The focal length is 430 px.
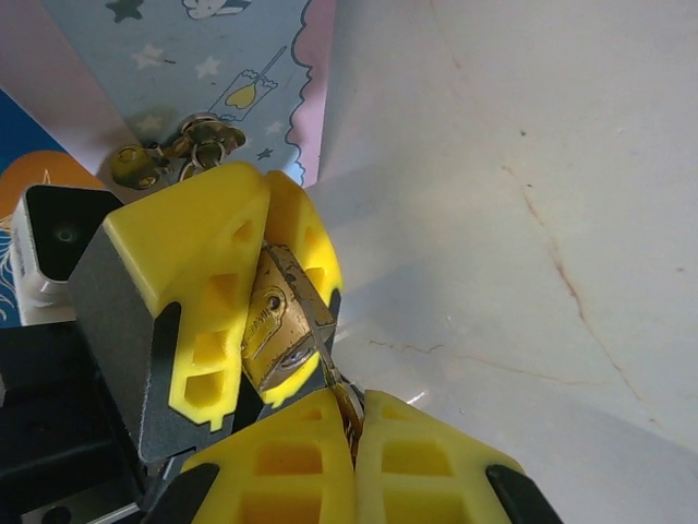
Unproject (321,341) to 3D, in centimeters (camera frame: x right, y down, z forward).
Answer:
(-0.6, 1.8, 9.5)

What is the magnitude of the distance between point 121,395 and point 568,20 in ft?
0.370

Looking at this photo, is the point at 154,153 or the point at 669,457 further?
the point at 154,153

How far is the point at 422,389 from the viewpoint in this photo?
20.7cm

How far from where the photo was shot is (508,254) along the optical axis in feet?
0.339

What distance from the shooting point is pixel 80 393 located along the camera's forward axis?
123 mm

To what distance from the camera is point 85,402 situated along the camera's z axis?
122 millimetres

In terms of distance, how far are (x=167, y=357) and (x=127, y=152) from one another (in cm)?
5.7

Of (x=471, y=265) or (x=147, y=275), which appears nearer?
(x=147, y=275)

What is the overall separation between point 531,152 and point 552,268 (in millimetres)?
26

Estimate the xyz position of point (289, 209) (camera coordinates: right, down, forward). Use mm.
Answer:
(-14, -13, 106)

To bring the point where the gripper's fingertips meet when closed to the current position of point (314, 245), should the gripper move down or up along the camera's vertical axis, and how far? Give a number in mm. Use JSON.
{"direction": "up", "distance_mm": 38}

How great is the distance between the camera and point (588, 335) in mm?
91

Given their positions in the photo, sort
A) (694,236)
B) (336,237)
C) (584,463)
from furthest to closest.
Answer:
(336,237), (584,463), (694,236)

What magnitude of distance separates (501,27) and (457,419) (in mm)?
154

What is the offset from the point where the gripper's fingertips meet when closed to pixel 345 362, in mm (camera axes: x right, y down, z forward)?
(-3, 49, 260)

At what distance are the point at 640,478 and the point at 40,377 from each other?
154 mm

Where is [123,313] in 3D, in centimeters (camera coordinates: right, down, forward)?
(-4.9, 1.1, 9.3)

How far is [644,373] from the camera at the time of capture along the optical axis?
0.082 meters

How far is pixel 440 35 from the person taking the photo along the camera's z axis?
92 mm

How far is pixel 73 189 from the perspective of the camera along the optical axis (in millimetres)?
170

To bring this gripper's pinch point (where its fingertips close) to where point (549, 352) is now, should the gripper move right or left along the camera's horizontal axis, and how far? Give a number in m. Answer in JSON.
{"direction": "right", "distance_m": 0.049}

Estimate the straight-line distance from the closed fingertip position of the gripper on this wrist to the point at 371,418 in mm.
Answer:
16

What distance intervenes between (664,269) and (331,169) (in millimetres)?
139

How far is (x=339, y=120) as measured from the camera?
0.157m

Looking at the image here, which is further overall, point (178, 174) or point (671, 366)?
point (178, 174)

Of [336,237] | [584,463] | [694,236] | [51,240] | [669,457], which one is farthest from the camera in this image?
[336,237]
